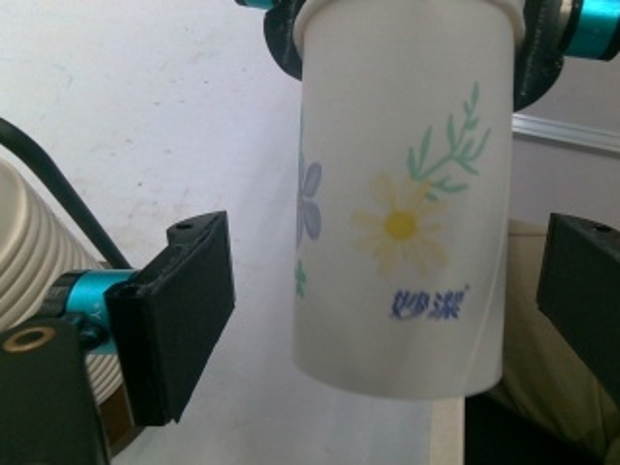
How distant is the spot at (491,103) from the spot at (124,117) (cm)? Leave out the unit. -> 30.2
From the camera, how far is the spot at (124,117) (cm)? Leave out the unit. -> 32.9
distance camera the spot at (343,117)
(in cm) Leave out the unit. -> 9.5
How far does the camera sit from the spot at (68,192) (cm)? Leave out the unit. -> 15.4
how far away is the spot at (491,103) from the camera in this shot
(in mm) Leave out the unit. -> 92
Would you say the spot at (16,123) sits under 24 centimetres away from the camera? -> Nope
